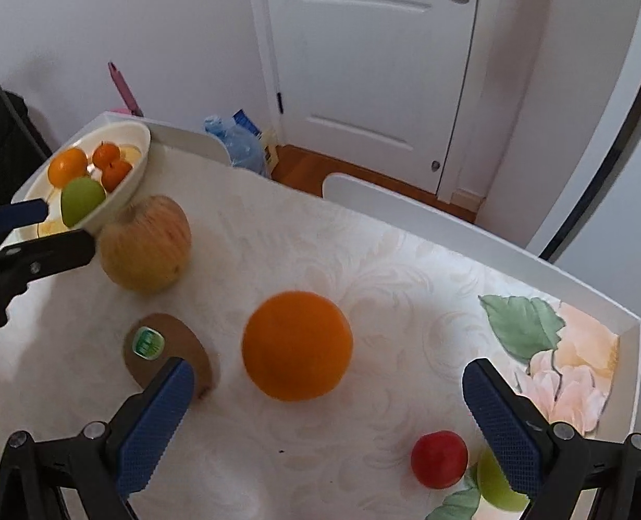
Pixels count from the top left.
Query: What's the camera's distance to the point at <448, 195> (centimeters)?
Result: around 121.8 cm
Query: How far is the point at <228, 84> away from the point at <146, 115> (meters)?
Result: around 0.375 m
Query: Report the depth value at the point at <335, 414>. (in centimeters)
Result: around 16.7 cm
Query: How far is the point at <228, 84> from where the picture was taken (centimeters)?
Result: around 106.7 cm
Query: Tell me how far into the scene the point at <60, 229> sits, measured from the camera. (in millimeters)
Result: around 264 mm
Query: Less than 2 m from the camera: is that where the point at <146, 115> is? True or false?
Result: true
